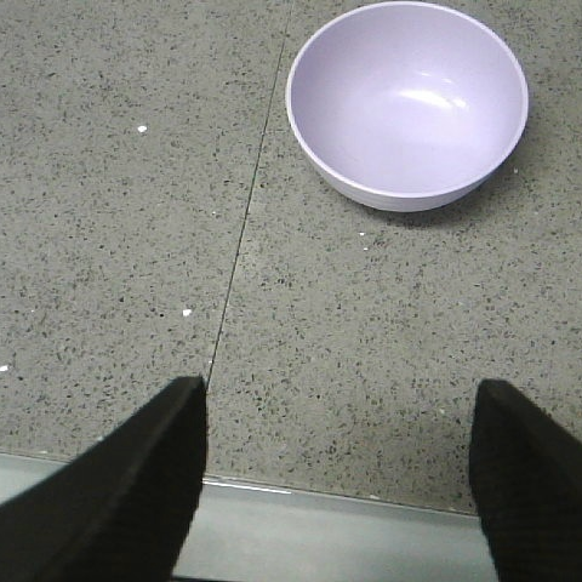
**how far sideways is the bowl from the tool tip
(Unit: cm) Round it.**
4 centimeters right

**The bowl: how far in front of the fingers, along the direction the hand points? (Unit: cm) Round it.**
29 centimeters

